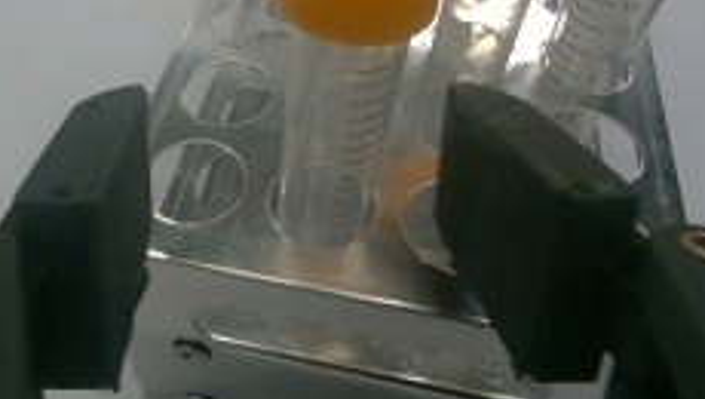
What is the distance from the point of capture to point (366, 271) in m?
0.11

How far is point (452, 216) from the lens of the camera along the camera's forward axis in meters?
0.11

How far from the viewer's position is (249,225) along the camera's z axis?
4.55 inches

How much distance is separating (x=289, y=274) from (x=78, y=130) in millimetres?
43

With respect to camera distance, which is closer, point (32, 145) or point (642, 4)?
point (642, 4)

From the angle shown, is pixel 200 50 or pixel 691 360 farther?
pixel 200 50

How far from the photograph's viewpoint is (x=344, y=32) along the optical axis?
79 millimetres

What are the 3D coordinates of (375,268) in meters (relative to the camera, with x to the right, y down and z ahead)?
(0.003, 0.011, 0.113)

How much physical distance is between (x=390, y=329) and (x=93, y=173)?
0.199 ft

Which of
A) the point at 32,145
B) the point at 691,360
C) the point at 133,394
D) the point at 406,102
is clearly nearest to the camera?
the point at 691,360

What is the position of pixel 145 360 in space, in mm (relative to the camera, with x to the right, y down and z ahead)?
(-46, 36, 147)

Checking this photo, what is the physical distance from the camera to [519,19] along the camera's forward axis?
0.414 ft

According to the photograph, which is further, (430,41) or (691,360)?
(430,41)

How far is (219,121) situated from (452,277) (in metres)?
0.05

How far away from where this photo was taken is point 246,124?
0.13 metres

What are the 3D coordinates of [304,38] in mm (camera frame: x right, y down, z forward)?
(-6, -21, 85)

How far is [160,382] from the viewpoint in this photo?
157mm

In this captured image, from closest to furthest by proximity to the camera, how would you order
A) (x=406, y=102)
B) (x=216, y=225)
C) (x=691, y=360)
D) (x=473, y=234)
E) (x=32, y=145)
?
(x=691, y=360) → (x=473, y=234) → (x=216, y=225) → (x=406, y=102) → (x=32, y=145)

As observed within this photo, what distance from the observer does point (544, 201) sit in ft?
0.26

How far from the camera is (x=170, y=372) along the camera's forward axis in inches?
5.94

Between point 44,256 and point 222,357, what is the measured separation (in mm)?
72

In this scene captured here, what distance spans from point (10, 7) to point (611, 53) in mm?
225

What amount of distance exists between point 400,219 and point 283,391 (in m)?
0.05
